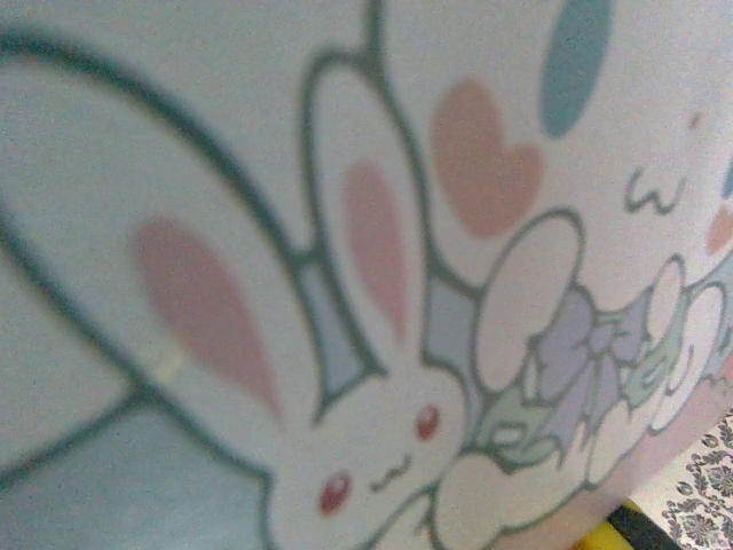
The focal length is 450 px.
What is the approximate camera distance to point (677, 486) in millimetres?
494
